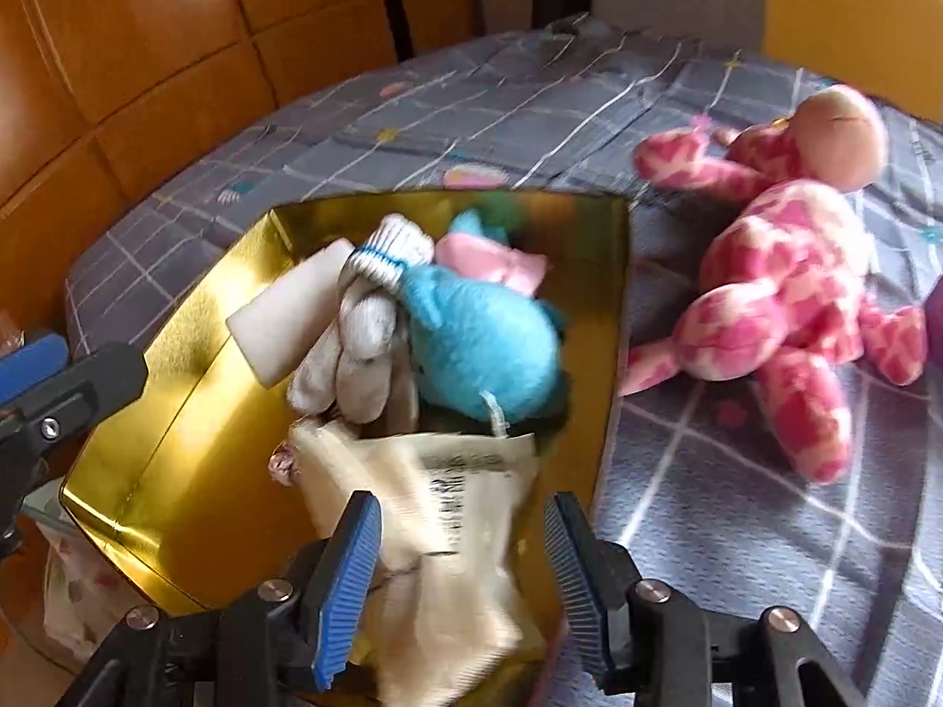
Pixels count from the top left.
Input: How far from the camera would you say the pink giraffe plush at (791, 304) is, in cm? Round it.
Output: In camera coordinates, the pink giraffe plush at (791, 304) has a depth of 17 cm.
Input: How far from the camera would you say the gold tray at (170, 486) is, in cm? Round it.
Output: In camera coordinates, the gold tray at (170, 486) has a depth of 24 cm.
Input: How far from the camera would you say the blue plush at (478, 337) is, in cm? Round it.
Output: In camera coordinates, the blue plush at (478, 337) has a depth of 18 cm.
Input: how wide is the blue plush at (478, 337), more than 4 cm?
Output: yes
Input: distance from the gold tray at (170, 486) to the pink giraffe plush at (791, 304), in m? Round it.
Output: The distance of the gold tray at (170, 486) from the pink giraffe plush at (791, 304) is about 0.36 m.
